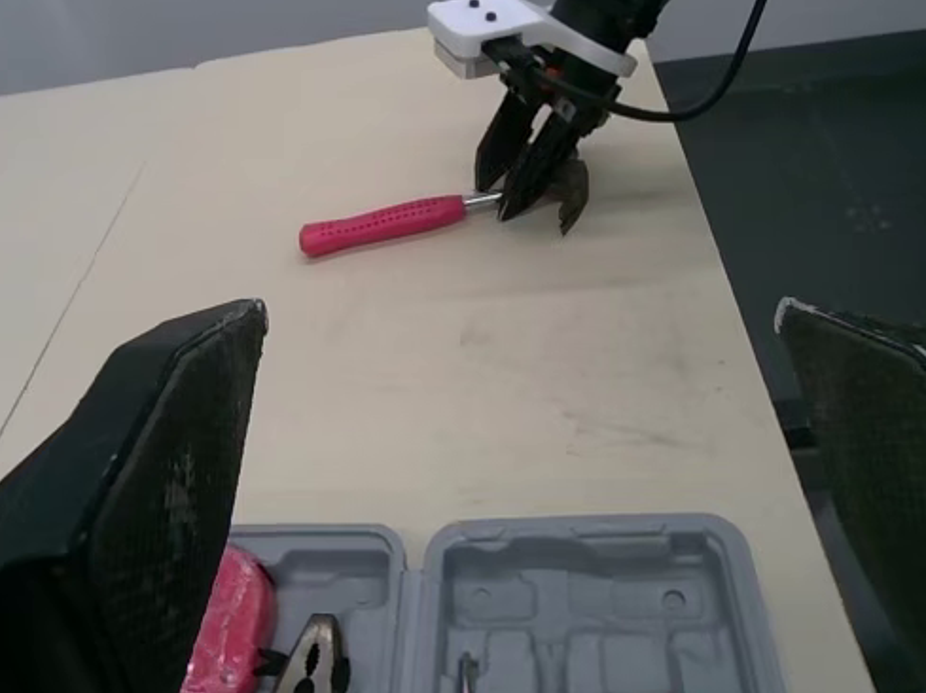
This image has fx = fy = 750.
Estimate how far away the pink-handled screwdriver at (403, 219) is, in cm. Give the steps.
Actual size ≈ 12.4 cm
Endpoints: (299, 243), (499, 199)
Apparent size = √((499 − 299)² + (243 − 199)²) = 205 px
Distance from the camera = focal length × actual size / apparent size = 750 × 12.4 / 205 = 45.4 cm
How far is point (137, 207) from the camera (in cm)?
54.0
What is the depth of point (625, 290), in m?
0.398
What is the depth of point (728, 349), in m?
0.359
